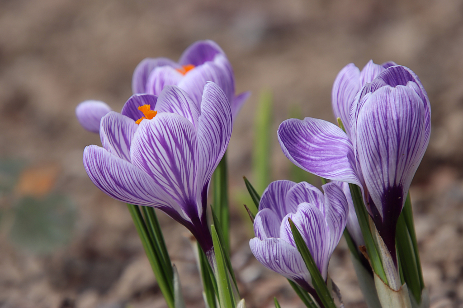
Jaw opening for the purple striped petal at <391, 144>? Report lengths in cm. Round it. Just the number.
2
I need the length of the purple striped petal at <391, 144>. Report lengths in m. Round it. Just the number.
0.04
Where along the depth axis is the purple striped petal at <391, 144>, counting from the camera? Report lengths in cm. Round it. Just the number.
14
